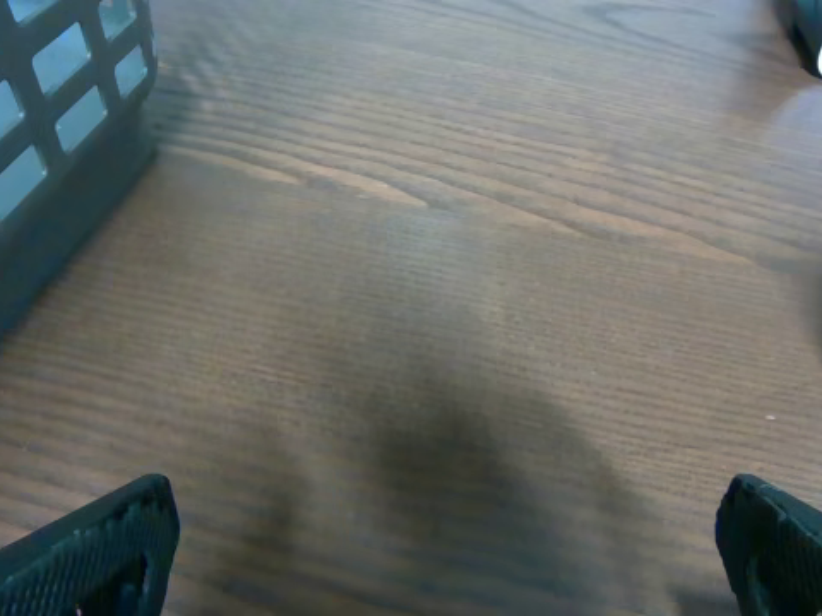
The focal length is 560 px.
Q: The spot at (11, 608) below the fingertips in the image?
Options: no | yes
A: yes
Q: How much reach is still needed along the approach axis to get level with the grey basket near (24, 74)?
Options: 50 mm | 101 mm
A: 101 mm
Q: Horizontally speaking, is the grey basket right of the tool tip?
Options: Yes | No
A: No
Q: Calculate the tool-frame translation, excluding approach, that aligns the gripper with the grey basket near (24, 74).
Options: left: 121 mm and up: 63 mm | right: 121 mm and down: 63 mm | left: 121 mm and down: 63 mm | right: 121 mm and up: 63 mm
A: left: 121 mm and up: 63 mm
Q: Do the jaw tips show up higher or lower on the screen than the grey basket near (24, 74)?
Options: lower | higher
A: lower
